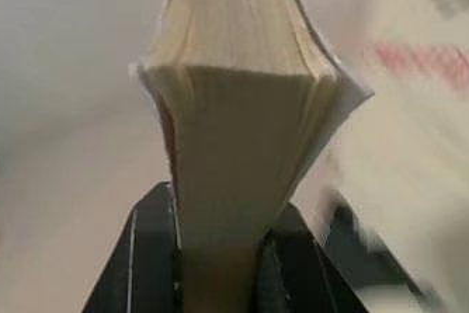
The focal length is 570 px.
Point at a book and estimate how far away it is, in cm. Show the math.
Pixel: (250, 90)
Edges: (164, 137), (343, 118)
Apparent span = √((343 − 164)² + (137 − 118)²) = 180 px
Physical span ≈ 2.2 cm
Depth = focal length × physical span ÷ apparent span = 570 × 2.2 ÷ 180 = 7.0 cm
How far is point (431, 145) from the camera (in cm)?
52.4
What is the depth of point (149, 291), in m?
0.070
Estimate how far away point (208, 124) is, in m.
0.069
